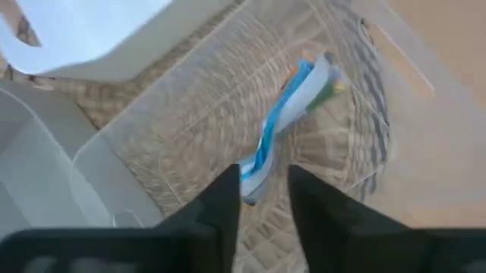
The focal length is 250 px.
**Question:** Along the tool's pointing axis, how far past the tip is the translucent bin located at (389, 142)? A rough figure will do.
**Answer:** 8 cm forward.

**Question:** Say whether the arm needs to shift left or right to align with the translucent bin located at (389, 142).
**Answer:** I'm going with right.

